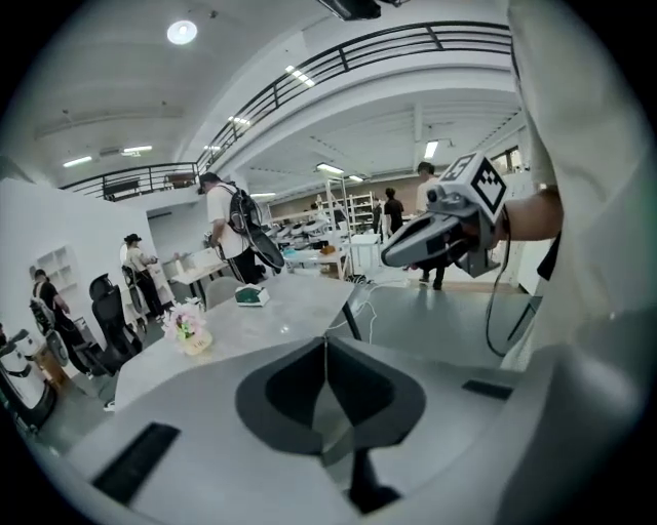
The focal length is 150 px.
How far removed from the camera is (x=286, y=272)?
2.618 meters

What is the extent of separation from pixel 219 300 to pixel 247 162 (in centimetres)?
269.0

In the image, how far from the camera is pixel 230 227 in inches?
51.46

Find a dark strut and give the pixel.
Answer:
(359, 480)

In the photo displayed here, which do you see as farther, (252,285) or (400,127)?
(400,127)

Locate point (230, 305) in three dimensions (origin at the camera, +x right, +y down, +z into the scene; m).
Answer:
(-0.552, 0.243, 0.782)

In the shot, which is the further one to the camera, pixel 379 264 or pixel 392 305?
pixel 379 264

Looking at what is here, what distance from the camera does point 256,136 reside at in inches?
79.84

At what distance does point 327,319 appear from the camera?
23.06 inches

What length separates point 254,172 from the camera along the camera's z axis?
3.612m

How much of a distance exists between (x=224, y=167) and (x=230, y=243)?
2.682 metres

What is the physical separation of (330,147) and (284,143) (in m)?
1.416

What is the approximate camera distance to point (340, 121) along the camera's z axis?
168.9 centimetres

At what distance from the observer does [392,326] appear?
1.441 meters

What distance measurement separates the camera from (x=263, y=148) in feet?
6.942

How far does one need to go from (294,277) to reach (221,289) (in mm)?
659

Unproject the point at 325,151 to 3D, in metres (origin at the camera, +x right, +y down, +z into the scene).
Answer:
(-0.037, -2.483, 3.010)

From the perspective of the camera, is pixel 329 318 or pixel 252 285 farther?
pixel 252 285
